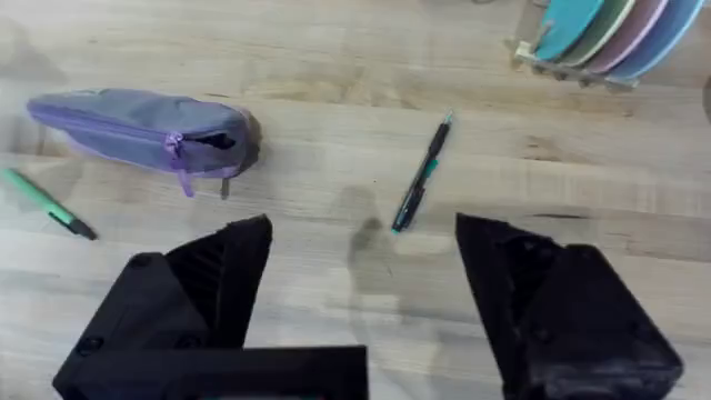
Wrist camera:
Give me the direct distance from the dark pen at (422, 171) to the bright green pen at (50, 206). Around 43.2 cm
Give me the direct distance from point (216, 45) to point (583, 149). Around 43.3 cm
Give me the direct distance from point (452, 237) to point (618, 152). Around 19.6 cm
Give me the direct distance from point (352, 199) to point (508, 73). Around 22.1 cm
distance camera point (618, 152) Around 43.0 cm
